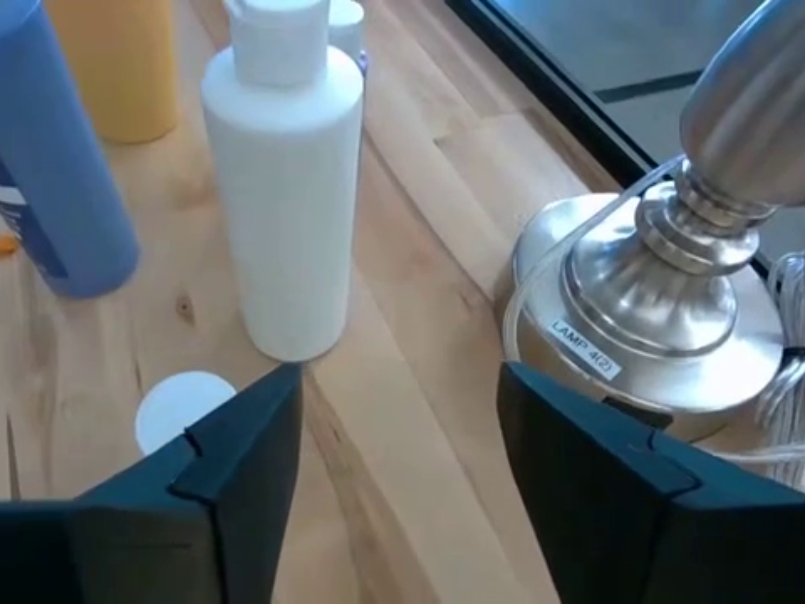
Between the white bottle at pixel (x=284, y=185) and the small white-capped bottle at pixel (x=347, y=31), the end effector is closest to the white bottle.
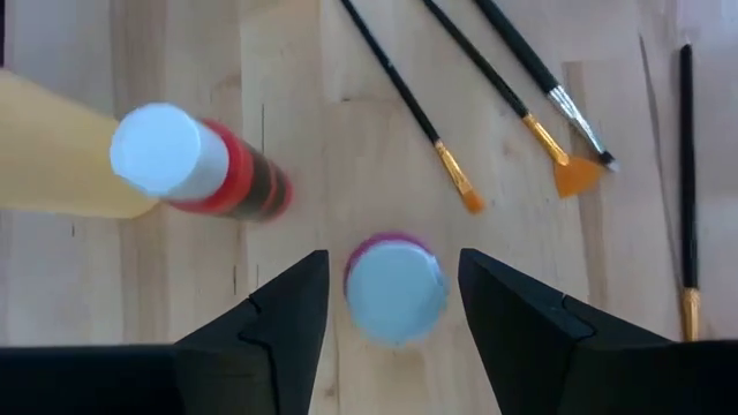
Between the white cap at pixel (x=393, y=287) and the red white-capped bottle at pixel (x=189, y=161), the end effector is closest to the white cap.
